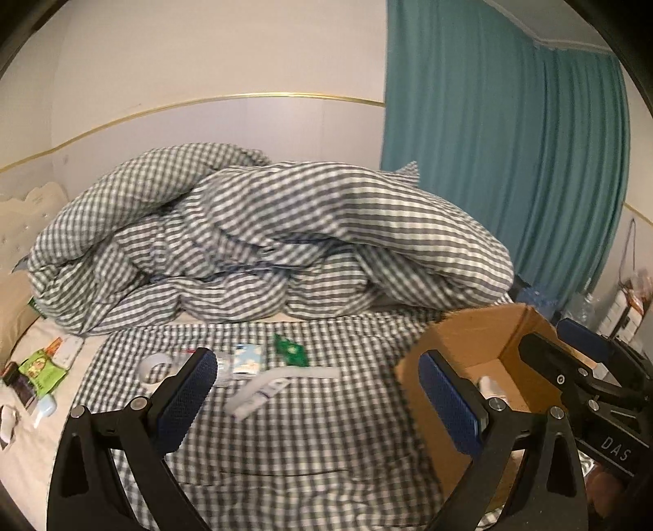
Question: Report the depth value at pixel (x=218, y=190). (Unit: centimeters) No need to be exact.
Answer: 43 centimeters.

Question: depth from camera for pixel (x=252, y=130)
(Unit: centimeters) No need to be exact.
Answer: 107 centimeters.

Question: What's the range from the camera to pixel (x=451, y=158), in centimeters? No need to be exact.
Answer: 137 centimeters.

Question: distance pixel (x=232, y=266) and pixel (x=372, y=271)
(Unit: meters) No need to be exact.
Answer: 0.29 meters.

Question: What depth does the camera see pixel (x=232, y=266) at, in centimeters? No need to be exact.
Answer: 52 centimeters.

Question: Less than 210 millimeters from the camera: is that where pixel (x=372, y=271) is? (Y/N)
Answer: N.

